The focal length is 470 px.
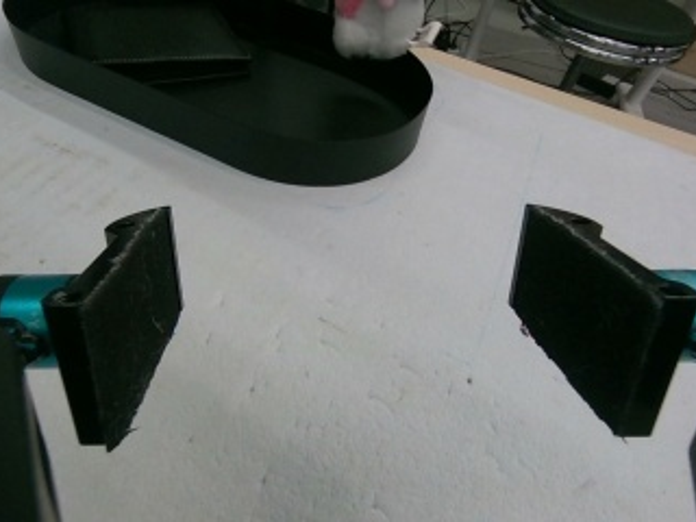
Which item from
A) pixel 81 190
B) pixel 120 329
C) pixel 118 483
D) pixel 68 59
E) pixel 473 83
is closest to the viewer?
pixel 120 329

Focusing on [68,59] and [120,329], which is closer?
[120,329]

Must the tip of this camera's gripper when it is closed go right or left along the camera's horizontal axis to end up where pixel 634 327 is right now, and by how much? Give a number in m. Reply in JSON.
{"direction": "right", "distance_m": 0.047}

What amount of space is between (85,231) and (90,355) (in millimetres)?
169

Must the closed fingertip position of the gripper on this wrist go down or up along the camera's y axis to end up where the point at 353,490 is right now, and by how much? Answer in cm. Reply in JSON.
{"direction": "down", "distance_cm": 7.1}

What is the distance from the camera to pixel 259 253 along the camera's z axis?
0.221 meters

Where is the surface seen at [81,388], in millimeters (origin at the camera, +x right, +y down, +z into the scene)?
(-41, 20, 69)

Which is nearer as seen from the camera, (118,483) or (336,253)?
(118,483)

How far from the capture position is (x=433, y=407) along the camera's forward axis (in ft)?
0.604

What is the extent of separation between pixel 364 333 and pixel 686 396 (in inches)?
5.36

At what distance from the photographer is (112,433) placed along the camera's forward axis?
0.073 meters

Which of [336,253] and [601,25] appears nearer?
[336,253]

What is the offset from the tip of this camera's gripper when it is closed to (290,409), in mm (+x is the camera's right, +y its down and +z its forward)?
(-21, 49, 61)

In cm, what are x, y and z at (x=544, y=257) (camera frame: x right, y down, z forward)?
(4.1, -0.1, 10.3)

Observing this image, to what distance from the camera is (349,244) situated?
0.768 feet

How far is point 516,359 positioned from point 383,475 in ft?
0.258

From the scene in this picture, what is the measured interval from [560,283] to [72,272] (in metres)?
0.188

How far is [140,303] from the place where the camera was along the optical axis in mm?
85

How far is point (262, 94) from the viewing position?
31.3cm

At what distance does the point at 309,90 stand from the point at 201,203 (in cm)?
13.4

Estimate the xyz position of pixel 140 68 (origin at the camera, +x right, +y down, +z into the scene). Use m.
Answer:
(-0.130, -0.121, 0.284)

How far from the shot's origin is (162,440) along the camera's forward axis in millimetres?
158

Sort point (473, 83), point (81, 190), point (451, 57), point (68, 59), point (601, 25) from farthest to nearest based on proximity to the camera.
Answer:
1. point (601, 25)
2. point (451, 57)
3. point (473, 83)
4. point (68, 59)
5. point (81, 190)

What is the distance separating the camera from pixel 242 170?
257mm

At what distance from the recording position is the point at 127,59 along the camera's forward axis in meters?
0.279

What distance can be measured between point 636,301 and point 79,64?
0.296m

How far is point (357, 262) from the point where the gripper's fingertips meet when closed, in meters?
0.115
